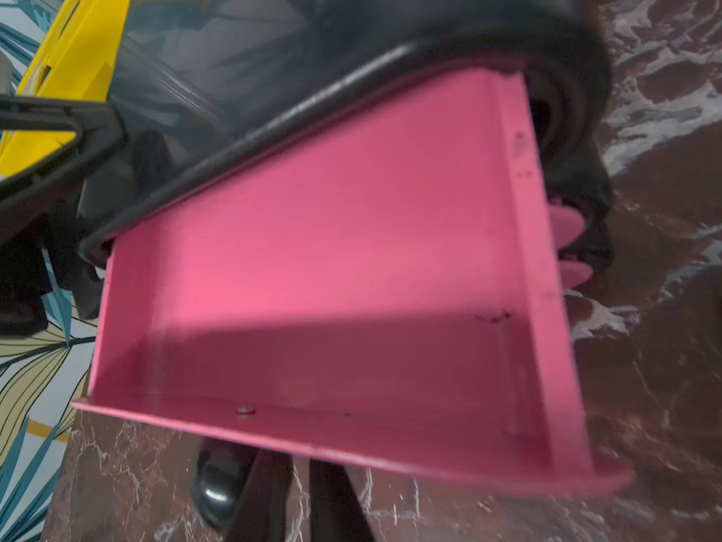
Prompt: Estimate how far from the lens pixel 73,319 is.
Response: 50.8 cm

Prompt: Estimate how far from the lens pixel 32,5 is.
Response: 44.3 cm

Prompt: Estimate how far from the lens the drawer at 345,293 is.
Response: 11.0 cm

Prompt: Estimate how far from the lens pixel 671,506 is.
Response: 18.2 cm

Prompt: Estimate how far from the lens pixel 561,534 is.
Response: 19.5 cm

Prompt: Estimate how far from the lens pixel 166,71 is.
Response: 12.7 cm

